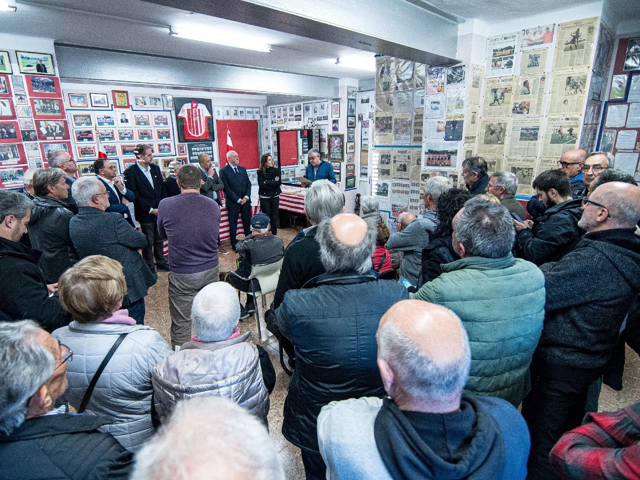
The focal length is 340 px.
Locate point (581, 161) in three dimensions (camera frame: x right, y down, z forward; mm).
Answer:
(2207, -665, 2958)

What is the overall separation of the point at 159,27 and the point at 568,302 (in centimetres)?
449

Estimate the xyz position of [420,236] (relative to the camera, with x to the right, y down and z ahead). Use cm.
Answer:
(73, -2, 249)

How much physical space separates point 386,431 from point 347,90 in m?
7.92

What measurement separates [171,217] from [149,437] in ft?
5.25

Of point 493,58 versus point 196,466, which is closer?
point 196,466

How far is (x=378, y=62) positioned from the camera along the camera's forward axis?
4.45 metres

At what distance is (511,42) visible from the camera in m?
3.51

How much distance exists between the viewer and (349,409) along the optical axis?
0.89 metres

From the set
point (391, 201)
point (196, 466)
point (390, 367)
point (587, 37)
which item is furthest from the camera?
point (391, 201)

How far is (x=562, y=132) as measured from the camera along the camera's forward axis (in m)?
3.34

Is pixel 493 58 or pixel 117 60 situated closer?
pixel 493 58

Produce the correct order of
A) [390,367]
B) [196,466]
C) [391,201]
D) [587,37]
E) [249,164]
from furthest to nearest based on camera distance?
[249,164], [391,201], [587,37], [390,367], [196,466]

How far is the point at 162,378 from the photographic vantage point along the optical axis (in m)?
1.19

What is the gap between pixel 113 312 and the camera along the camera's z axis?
136cm

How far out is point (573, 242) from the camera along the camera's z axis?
6.69ft

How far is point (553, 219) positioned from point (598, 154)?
1312 millimetres

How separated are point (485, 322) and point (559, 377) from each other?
65cm

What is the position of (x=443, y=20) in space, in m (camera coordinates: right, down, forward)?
(1.23, -2.19, 3.42)

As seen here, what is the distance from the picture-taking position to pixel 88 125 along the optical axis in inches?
263

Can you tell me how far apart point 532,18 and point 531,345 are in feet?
11.4

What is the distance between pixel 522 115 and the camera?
355 cm
